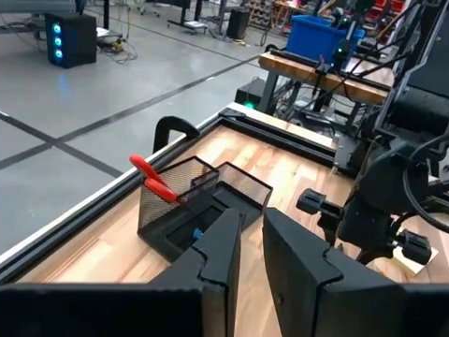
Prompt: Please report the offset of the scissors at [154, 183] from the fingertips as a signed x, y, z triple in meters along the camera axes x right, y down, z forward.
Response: (-0.091, -0.006, 0.225)

